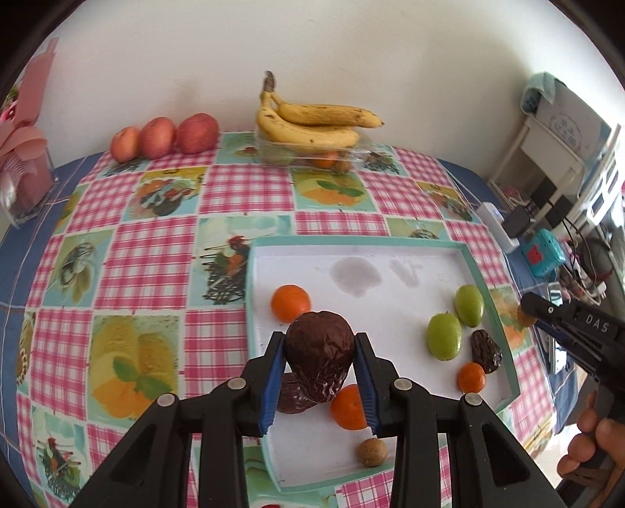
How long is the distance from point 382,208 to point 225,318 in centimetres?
25.8

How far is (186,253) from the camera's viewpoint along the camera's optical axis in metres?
0.24

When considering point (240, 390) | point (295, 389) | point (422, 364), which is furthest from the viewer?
point (422, 364)

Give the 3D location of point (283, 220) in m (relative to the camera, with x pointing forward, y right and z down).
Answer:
(0.288, -0.040, -0.067)

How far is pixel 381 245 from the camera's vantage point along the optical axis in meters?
0.28

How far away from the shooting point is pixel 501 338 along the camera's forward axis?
23.5 cm

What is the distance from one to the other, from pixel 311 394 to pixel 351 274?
176mm

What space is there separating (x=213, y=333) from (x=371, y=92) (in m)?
0.51

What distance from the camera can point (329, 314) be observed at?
0.11 meters

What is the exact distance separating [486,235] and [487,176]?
0.39m

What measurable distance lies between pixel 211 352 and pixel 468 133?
2.347 ft

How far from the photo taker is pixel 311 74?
33.3 cm

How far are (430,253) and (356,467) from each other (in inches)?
10.91

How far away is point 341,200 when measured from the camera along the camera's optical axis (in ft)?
1.07

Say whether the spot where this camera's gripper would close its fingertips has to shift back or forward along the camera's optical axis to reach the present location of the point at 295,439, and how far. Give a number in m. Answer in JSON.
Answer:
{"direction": "forward", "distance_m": 0.036}

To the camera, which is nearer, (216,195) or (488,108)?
(216,195)

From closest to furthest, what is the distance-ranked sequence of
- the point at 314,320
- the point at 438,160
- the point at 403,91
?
1. the point at 314,320
2. the point at 403,91
3. the point at 438,160

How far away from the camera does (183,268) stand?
9.13 inches

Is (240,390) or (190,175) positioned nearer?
(240,390)

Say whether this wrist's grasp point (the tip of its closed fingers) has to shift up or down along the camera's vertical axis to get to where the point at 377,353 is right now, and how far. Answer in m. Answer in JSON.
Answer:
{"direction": "down", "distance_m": 0.042}

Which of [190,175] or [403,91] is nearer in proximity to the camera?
[190,175]

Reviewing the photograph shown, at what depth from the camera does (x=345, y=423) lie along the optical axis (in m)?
0.16

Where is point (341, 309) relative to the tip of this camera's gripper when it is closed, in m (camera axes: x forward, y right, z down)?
(0.110, 0.025, 0.000)

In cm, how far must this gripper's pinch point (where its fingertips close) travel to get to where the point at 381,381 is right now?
5.6

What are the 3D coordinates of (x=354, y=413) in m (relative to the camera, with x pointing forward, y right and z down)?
(0.160, 0.029, 0.105)

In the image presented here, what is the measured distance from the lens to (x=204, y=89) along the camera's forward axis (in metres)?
0.31

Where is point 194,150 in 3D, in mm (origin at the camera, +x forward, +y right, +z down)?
(333, -210, -215)
